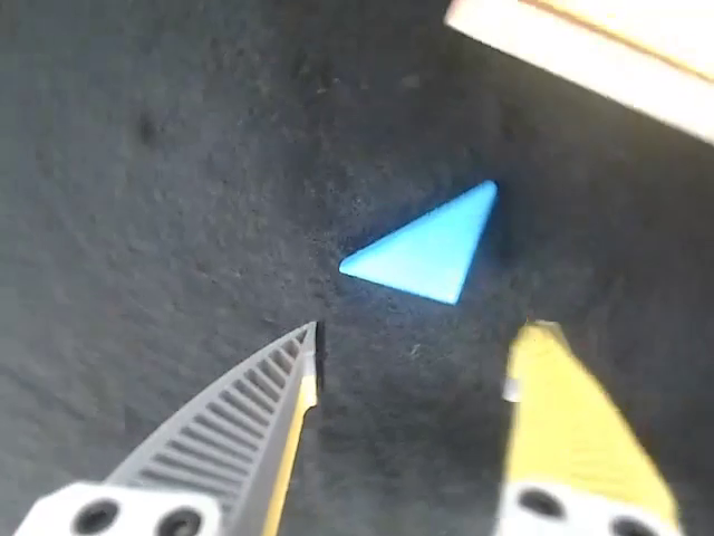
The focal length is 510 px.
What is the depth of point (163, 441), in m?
0.085
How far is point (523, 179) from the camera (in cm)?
13.2
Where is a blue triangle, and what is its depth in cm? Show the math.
Position in the image: (428, 248)
Endpoints: (414, 220), (458, 300)
Apparent size = sqrt((458 - 414)^2 + (300 - 220)^2) = 91 px
Actual size: about 2.6 cm
Distance = focal length * actual size / apparent size = 510 * 2.6 / 91 = 14.6 cm
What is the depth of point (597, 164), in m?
0.128
